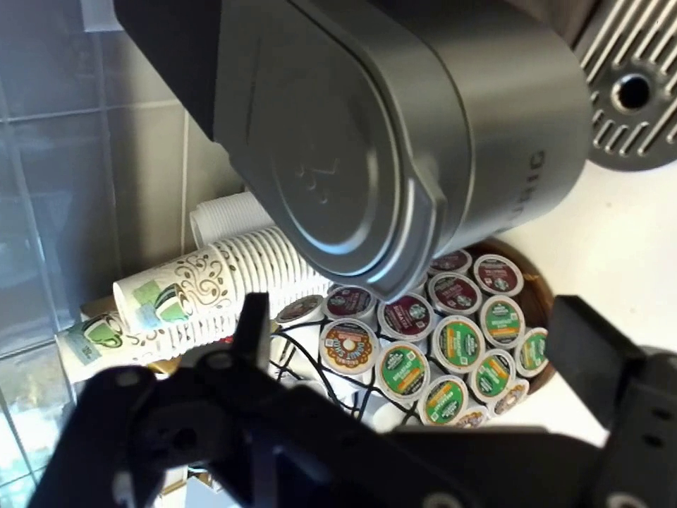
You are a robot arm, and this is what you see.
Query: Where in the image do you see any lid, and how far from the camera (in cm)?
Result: (328, 168), 23 centimeters
